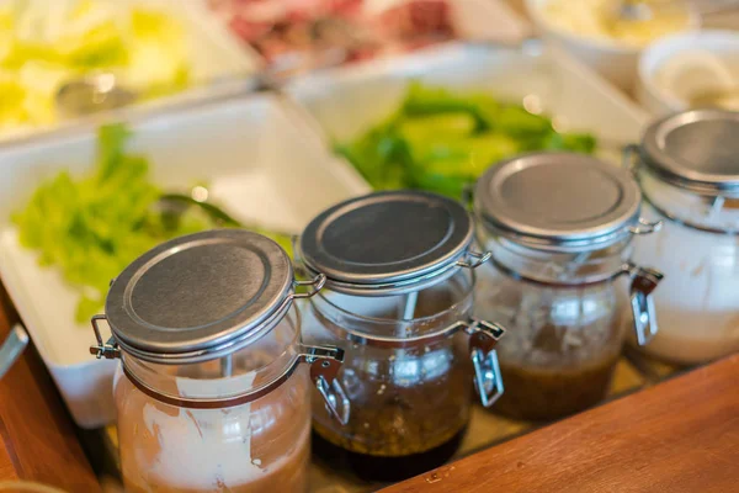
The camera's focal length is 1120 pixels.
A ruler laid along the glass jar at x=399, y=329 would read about 0.147 m.
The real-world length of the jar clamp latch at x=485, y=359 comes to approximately 0.044 m.
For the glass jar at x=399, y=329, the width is 0.102 m.
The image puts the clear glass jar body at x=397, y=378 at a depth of 0.586 m.
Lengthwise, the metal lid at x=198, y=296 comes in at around 0.089 m.
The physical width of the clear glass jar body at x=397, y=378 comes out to 0.099 m.
